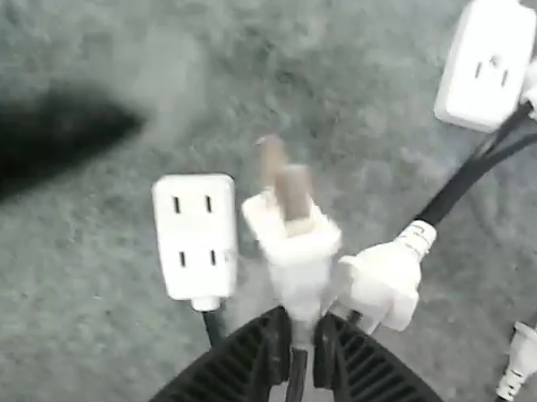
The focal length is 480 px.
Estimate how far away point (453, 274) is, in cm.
23.5
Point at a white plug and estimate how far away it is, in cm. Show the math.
Location: (490, 55)
Endpoints: (450, 47), (525, 69)
Size in the image = √((525 - 450)² + (69 - 47)²) = 78 px
Physical size ≈ 3.3 cm
Depth = focal length · physical size / size in the image = 480 · 3.3 / 78 = 20.3 cm
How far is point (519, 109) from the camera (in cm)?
20.3
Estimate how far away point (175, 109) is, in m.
0.201
